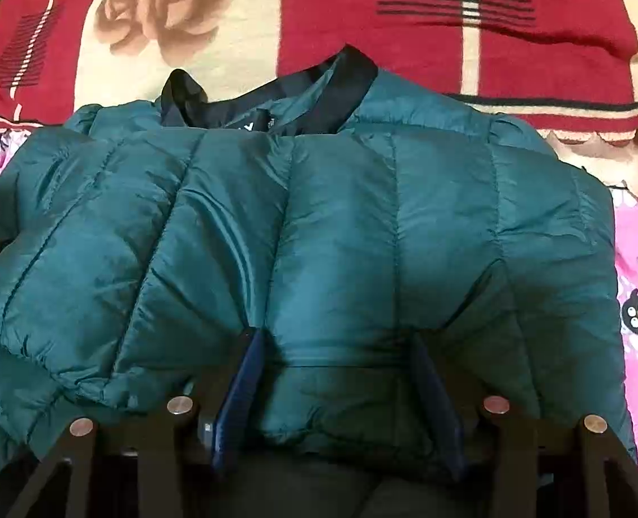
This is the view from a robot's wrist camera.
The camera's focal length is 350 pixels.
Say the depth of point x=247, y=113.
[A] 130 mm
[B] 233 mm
[B] 233 mm
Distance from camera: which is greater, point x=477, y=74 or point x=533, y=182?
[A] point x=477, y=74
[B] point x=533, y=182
[A] point x=477, y=74
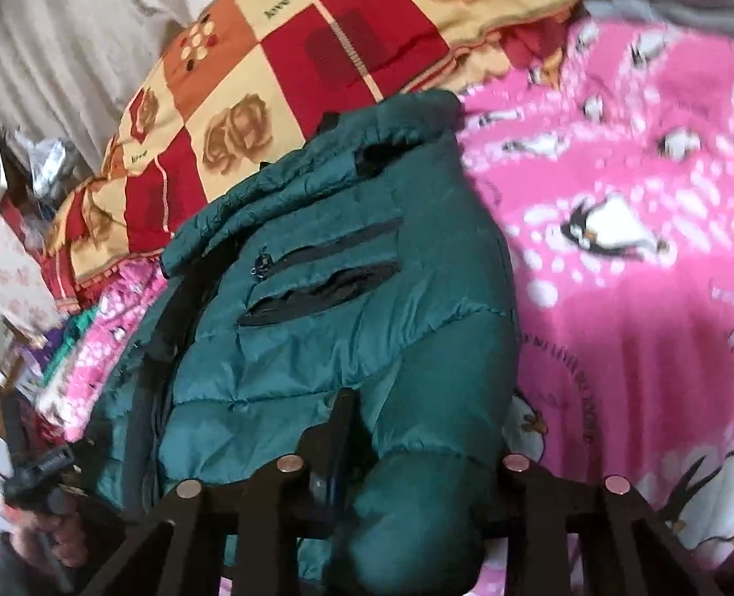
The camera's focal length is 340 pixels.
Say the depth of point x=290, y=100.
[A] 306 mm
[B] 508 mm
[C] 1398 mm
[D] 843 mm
[B] 508 mm
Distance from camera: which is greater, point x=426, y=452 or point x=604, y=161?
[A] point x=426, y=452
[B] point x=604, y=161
[B] point x=604, y=161
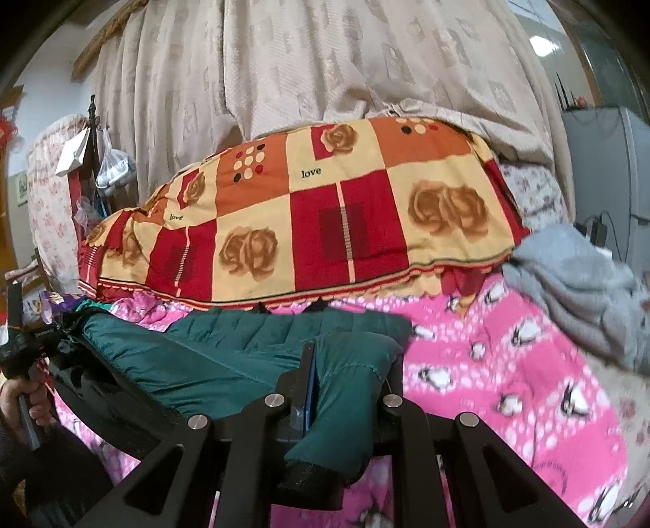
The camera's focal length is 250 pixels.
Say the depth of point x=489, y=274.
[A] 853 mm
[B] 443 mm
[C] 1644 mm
[B] 443 mm
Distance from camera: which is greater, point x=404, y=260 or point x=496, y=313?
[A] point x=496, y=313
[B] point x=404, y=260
[B] point x=404, y=260
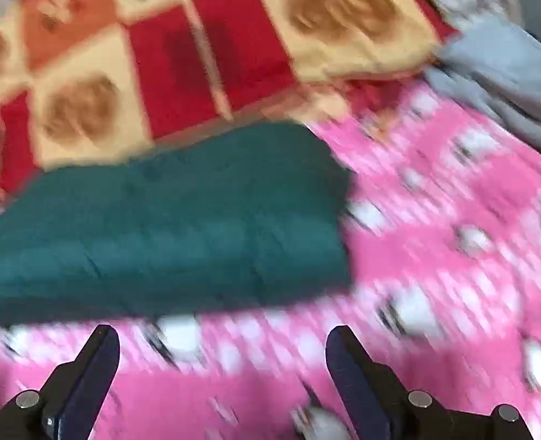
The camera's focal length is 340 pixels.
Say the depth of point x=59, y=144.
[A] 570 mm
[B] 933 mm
[A] 570 mm
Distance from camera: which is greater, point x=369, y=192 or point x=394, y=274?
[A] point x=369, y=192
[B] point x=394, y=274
[A] point x=369, y=192
